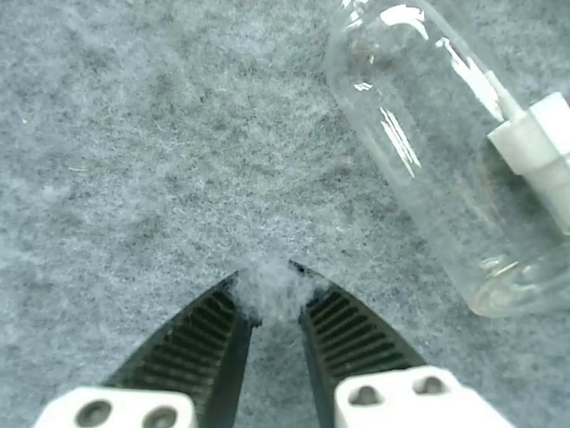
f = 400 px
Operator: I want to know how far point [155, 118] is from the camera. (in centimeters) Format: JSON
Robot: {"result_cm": 14.2}
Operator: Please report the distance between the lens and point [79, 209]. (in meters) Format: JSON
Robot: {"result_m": 0.140}
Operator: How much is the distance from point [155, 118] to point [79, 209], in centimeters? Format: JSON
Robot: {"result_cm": 4.1}
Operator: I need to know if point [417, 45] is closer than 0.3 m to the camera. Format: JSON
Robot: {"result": true}
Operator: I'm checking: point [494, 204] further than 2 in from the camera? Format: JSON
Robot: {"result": true}
